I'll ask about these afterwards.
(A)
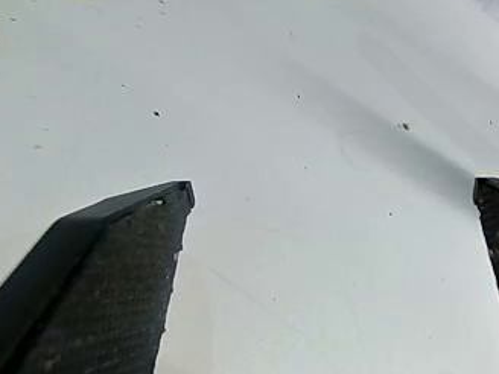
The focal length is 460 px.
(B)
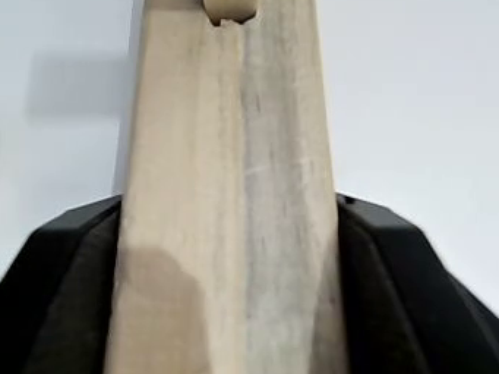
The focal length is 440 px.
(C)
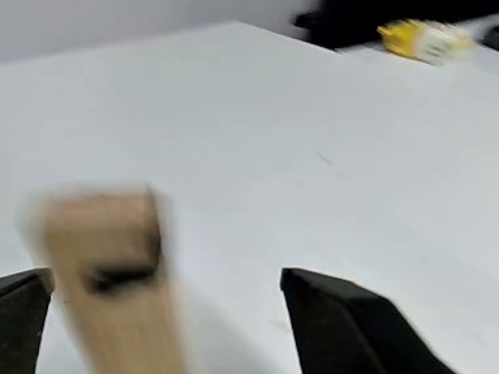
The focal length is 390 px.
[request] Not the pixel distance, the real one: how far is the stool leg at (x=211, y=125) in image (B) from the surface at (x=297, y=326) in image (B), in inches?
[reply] Looks like 1.7 inches.
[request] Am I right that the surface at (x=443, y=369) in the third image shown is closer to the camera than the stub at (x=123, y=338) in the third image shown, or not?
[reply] yep
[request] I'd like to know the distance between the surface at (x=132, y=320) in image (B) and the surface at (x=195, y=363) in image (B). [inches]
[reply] Approximately 0.5 inches.
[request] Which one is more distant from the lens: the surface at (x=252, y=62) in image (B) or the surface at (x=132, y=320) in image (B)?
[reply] The surface at (x=252, y=62) in image (B), it's more distant.
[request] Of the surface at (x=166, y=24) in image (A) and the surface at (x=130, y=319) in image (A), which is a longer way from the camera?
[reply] The surface at (x=166, y=24) in image (A) lies farther out.
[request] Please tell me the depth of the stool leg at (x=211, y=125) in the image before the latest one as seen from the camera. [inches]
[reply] The stool leg at (x=211, y=125) in the image before the latest one sits about 3.7 inches away.
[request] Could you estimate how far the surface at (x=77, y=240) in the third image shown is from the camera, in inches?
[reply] It's 3.4 inches away.
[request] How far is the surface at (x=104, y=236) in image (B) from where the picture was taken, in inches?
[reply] I'd estimate 3.2 inches.
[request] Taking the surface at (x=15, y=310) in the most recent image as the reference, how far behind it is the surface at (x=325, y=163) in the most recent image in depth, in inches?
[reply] Something like 12.3 inches.
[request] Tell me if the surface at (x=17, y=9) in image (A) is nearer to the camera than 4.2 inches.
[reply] nope
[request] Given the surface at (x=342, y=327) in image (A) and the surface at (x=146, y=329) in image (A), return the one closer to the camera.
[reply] The surface at (x=146, y=329) in image (A) is the nearer one.
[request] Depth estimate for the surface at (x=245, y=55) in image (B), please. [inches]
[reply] 3.9 inches, roughly.
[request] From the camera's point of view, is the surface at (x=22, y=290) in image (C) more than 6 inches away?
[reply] nope
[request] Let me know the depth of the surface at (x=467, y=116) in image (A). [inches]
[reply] I'd say 11.4 inches.
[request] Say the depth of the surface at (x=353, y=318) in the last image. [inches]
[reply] Its depth is about 2.8 inches.
